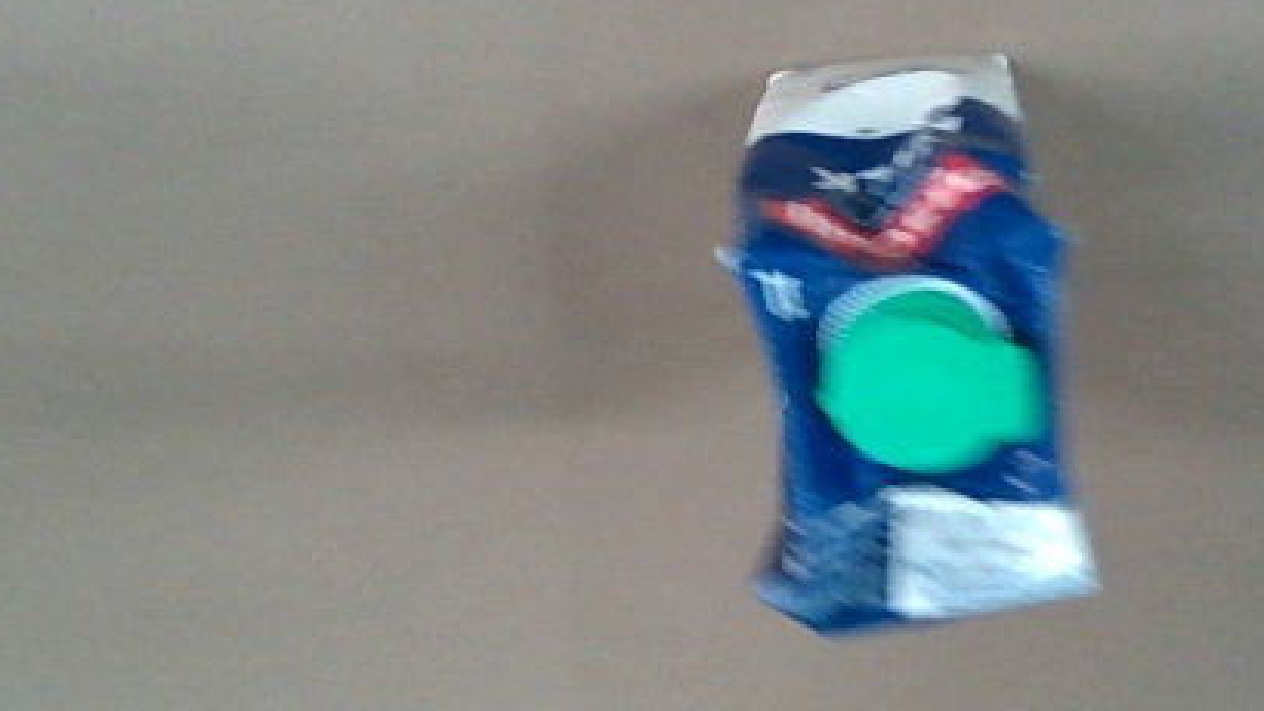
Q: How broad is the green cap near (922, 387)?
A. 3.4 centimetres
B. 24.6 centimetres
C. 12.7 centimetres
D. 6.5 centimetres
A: A
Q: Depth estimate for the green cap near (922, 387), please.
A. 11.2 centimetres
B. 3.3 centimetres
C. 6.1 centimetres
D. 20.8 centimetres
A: D
